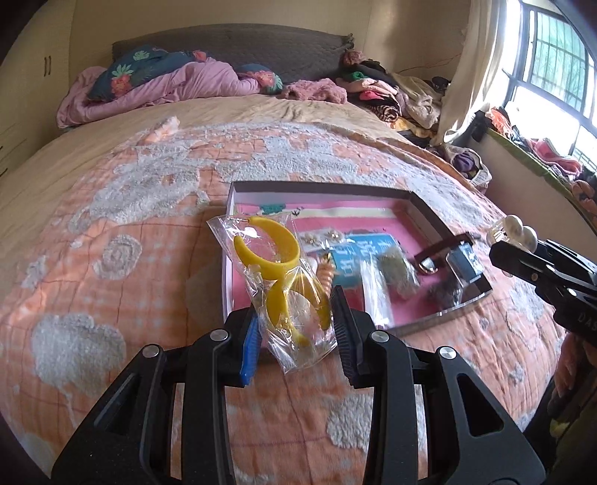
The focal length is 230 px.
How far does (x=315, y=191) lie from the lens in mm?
332

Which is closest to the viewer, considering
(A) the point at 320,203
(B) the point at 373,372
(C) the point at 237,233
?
(B) the point at 373,372

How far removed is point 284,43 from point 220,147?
1676mm

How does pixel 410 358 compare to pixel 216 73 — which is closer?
pixel 410 358

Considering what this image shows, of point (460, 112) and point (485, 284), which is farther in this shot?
point (460, 112)

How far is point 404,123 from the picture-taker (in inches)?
56.01

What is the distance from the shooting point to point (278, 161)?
44.6cm

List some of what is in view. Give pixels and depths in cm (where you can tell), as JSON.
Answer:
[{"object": "window", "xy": [552, 75]}, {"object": "blue packet", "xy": [358, 250], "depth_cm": 27.5}, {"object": "open jewelry tray", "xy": [425, 213], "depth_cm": 33.5}]

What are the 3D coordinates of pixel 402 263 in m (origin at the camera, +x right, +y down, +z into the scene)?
(0.117, 0.029, 0.240)

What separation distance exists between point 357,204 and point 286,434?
0.319m

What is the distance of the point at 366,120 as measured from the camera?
0.967 metres

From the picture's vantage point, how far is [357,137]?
66.1 cm

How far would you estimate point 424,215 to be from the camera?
0.338 meters

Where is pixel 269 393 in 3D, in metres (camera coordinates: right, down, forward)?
(-0.022, 0.118, 0.145)

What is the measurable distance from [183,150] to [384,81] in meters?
1.564

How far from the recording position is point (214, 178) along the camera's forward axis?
36.1 centimetres

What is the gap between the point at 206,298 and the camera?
19.9cm

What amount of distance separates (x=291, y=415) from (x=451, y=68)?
2421 mm
